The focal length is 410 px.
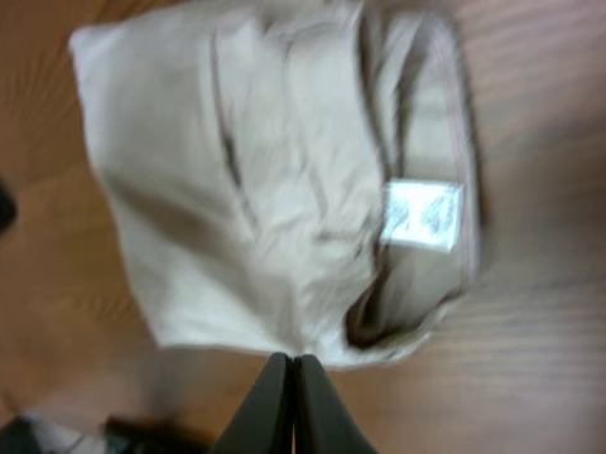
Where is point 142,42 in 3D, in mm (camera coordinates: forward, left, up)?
(291, 116, 134)

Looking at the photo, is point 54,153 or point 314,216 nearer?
point 314,216

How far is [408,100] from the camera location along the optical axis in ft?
0.80

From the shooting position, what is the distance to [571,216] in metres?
0.23

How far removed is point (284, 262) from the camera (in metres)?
0.30

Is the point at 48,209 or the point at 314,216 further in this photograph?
the point at 48,209

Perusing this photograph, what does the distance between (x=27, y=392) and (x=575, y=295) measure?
0.96 metres

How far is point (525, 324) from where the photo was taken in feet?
0.85

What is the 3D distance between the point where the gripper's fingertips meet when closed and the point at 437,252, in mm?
179

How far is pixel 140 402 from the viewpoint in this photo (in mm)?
560

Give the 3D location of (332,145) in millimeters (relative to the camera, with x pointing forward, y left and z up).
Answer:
(248, -18, 49)

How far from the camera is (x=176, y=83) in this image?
290 mm

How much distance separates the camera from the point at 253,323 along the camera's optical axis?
1.014 ft

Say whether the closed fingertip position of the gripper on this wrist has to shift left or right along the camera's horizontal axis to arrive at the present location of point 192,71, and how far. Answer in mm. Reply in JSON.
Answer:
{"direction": "left", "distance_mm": 73}

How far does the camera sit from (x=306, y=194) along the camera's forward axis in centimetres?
26.9

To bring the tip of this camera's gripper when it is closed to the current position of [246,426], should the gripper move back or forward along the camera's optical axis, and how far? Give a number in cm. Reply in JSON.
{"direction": "back", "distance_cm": 3.5}

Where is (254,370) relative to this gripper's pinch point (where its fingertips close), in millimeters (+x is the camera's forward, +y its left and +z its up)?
(315, 46, -109)

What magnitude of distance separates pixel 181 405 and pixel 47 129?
1.208 feet

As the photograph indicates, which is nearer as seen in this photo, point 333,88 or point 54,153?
point 333,88

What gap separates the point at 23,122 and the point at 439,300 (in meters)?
0.51

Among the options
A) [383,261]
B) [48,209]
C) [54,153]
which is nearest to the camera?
[383,261]

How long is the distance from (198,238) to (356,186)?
0.453 feet

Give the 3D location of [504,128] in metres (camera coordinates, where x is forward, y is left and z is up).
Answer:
(0.230, -0.112, 0.055)

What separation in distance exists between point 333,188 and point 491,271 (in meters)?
0.11

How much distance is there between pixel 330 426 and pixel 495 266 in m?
0.23

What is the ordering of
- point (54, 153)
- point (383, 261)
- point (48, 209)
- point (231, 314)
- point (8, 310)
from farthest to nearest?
point (8, 310) → point (48, 209) → point (54, 153) → point (231, 314) → point (383, 261)

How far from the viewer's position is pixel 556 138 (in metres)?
0.22
